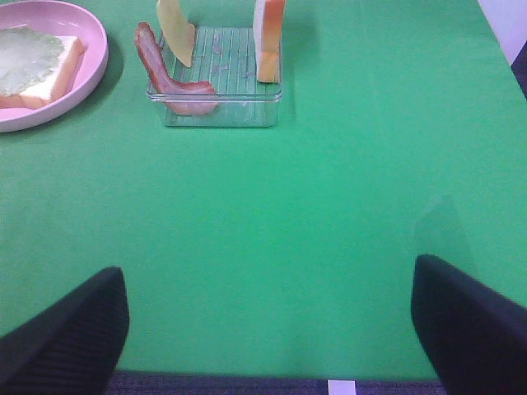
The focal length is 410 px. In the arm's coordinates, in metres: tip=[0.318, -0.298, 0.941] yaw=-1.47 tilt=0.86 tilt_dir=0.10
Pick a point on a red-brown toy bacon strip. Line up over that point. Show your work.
Red-brown toy bacon strip: at (149, 51)
Going straight down, the gripper lands at: (256, 361)
Gap right in the picture: about -0.104 m
Gap up in the picture: about 0.275 m
Picture right, in the arm's axes = (cos(yaw), sin(yaw)) = (cos(-1.47), sin(-1.47)) = (0.101, -0.995)
Picture up, in the arm's axes = (-sin(yaw), cos(yaw)) = (0.995, 0.101)
Move = gap right * picture right + gap up * picture up = -0.104 * (0.101, -0.995) + 0.275 * (0.995, 0.101) = (0.263, 0.131) m
New position = tip + move = (0.318, -0.298) + (0.263, 0.131) = (0.581, -0.167) m
Distance to move = sqrt(0.263^2 + 0.131^2) = 0.294 m
Lined up before moving (within 0.02 m)? 0.294 >= 0.02, so no
